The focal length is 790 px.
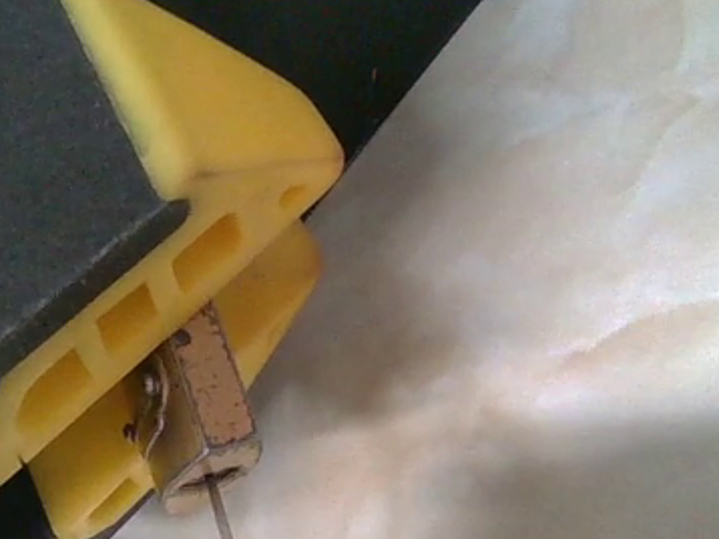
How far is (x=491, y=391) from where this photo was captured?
4.80 inches

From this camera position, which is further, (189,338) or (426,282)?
(426,282)

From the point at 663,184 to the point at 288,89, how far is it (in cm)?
5.2

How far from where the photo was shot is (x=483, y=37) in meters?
0.152

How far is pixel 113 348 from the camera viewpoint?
85mm

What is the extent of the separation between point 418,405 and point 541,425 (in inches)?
0.93

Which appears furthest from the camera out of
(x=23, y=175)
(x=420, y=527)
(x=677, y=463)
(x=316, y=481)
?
(x=316, y=481)

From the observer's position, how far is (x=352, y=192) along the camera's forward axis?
16.4 cm

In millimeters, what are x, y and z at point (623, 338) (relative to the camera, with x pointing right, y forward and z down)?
(35, 110, 9)

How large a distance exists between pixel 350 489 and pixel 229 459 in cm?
3.8

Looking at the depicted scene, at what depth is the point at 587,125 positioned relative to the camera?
5.00 inches

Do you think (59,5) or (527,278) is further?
(527,278)

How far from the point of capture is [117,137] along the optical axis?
8.0 cm

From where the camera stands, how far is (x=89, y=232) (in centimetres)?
7.5

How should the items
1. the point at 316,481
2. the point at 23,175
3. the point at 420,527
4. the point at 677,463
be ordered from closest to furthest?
the point at 23,175, the point at 677,463, the point at 420,527, the point at 316,481

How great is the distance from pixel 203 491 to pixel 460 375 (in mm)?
44

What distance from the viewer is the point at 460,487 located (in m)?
0.119

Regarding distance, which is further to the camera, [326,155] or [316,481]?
[316,481]

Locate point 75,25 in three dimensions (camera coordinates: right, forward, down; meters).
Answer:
(-0.031, 0.085, -0.026)

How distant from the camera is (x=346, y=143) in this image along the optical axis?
0.537ft

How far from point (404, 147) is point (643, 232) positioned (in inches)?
2.20

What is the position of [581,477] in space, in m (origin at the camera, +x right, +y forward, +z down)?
(0.029, 0.106, 0.028)

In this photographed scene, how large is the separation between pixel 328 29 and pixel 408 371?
0.061 metres
